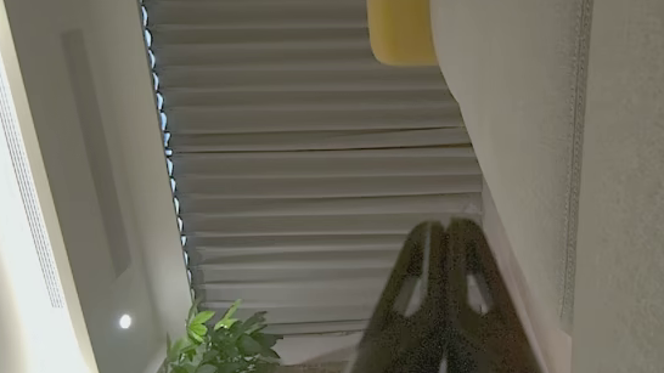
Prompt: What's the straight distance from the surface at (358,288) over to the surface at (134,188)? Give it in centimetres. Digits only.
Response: 161.3

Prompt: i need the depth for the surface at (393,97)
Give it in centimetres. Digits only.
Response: 378.3

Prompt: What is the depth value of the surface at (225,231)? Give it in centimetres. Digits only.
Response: 424.4

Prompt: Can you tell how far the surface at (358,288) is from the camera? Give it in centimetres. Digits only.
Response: 428.4

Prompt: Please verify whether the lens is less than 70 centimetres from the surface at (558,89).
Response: Yes

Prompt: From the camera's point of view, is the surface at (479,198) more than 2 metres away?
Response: Yes

